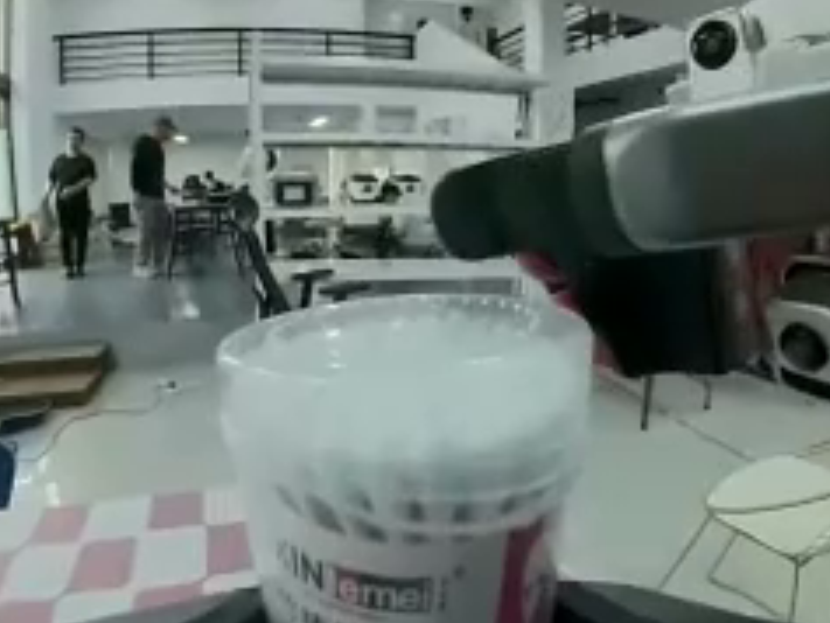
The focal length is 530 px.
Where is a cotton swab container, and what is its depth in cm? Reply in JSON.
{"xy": [404, 505], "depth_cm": 6.4}
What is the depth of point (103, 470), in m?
2.113
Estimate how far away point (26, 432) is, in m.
2.344
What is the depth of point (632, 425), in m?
2.634
